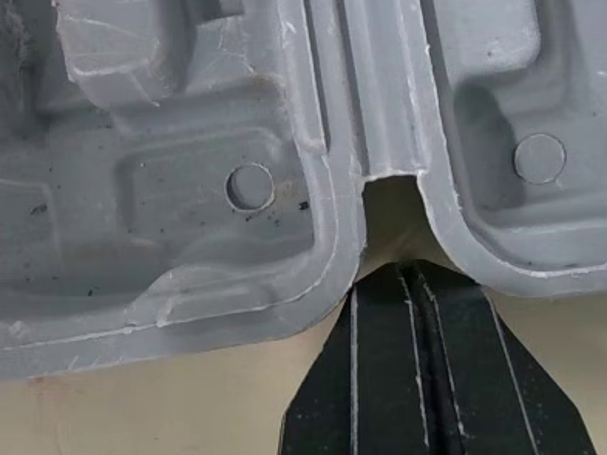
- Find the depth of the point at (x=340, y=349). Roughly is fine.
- 7 cm
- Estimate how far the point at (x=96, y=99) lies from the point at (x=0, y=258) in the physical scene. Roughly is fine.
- 4 cm
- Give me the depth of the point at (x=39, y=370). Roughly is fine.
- 9 cm
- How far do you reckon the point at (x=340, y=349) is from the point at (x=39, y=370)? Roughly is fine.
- 5 cm
